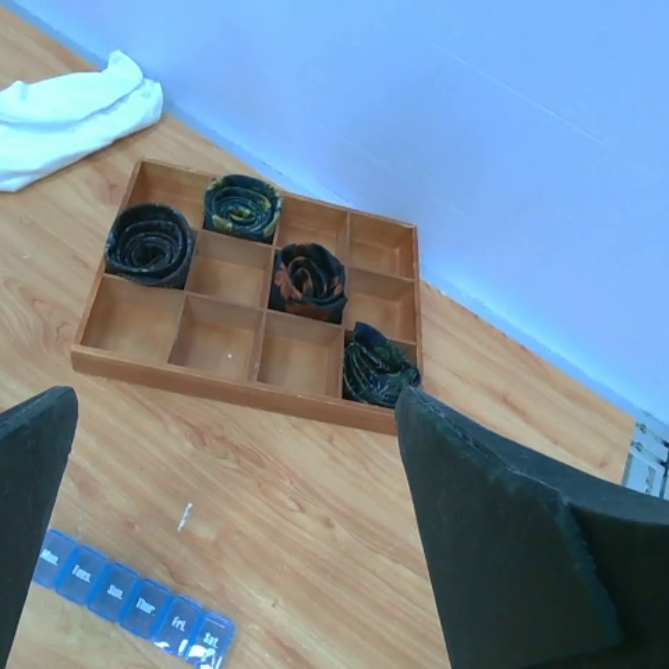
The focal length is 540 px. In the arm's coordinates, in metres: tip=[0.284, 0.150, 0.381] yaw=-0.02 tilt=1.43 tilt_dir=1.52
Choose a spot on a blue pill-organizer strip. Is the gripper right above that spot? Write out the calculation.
Blue pill-organizer strip: pixel (137, 602)
Where the gripper would land: (151, 579)
Offset right in the image ≈ -0.011 m
Offset up in the image ≈ -0.019 m
Image right, in the arm's axes = (cos(yaw), sin(yaw)) = (cos(-0.02), sin(-0.02)) = (1.000, -0.020)
Image up, in the arm's axes = (-sin(yaw), cos(yaw)) = (0.020, 1.000)
Move = offset right × image right + offset up × image up = -0.011 × (1.000, -0.020) + (-0.019) × (0.020, 1.000) = (-0.011, -0.019) m
New position = tip + move = (0.284, 0.150) + (-0.011, -0.019) = (0.273, 0.131) m
Distance to move = √((-0.011)² + (-0.019)²) = 0.022 m
Lined up (within 0.02 m)? 0.022 ≥ 0.02, so no
